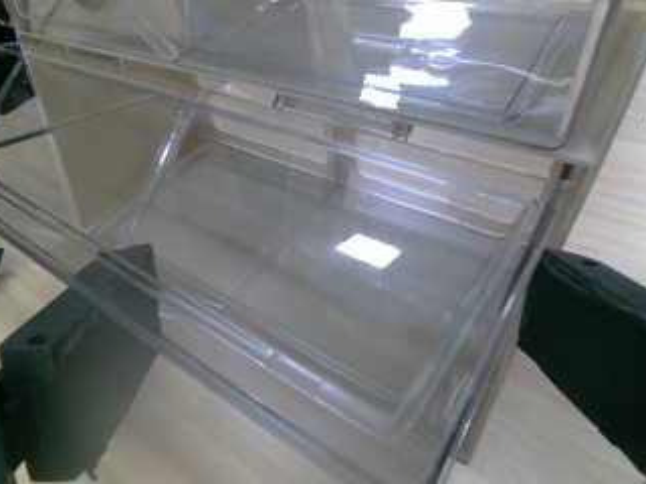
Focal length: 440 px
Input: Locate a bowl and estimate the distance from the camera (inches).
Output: There isn't a bowl in this view.
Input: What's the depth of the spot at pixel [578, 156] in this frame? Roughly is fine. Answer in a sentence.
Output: The spot at pixel [578, 156] lies at roughly 4 inches from the camera.
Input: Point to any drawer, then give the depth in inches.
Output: [299, 263], 10 inches
